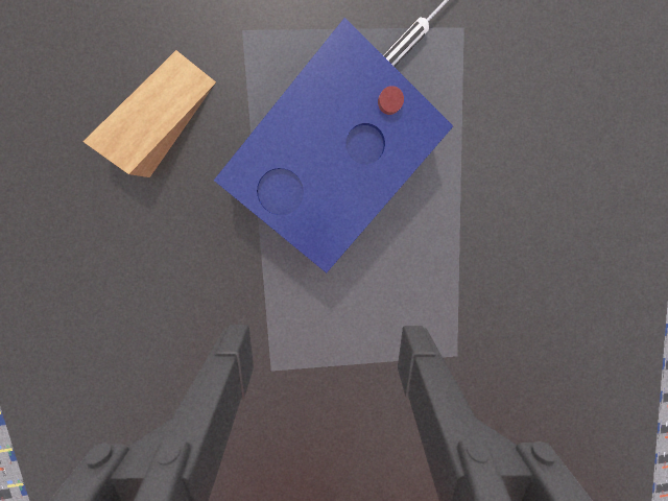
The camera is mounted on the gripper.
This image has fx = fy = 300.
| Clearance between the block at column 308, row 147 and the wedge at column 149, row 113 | 82 mm |
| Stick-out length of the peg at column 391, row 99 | 9 mm |
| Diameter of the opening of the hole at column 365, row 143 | 42 mm |
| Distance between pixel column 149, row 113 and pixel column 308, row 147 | 189 mm |
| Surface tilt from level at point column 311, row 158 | 0° |
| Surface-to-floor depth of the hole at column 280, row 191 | 6 mm |
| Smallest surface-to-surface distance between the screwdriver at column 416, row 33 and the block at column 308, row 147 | 15 mm |
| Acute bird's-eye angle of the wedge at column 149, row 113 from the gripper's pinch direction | 53° |
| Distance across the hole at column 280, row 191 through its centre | 50 mm |
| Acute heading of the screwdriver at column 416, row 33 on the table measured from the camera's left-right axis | 45° |
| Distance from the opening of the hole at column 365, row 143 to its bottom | 8 mm |
